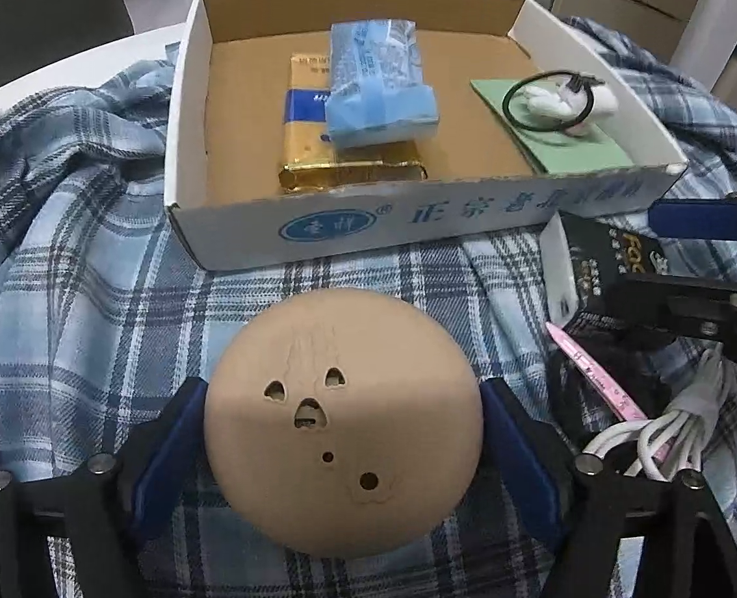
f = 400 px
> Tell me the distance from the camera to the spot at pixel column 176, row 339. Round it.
Somewhere near 13 cm.
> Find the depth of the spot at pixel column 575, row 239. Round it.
It's 14 cm away.
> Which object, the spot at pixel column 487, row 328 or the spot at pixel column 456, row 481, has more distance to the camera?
That's the spot at pixel column 487, row 328.
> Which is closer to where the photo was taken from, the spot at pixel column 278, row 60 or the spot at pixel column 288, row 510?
The spot at pixel column 288, row 510 is the nearer one.
